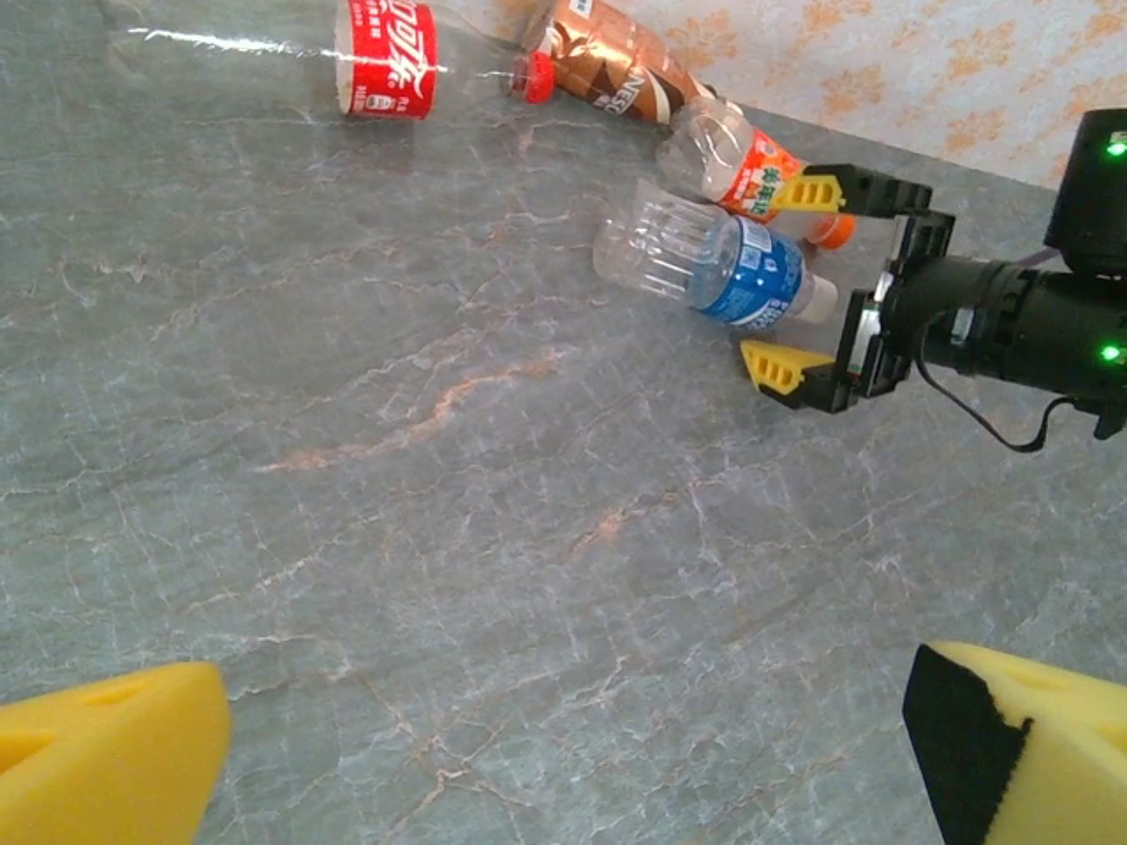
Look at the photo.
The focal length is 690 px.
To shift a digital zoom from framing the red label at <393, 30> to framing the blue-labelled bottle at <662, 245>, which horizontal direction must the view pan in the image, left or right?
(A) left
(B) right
(B)
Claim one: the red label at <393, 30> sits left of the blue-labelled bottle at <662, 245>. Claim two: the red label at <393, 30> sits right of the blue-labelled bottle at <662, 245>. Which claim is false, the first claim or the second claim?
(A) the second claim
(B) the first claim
(A)
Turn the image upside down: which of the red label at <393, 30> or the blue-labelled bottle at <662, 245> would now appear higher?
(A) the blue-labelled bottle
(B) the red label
(A)
